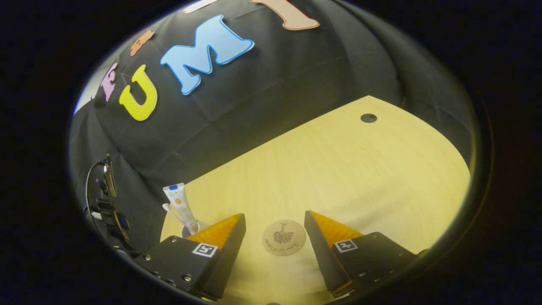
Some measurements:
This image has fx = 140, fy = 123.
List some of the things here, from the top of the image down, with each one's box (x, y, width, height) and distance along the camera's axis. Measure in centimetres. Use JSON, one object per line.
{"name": "white tube", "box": [163, 183, 35, 52], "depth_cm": 21.5}
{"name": "round cork coaster", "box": [262, 220, 44, 36], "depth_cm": 22.5}

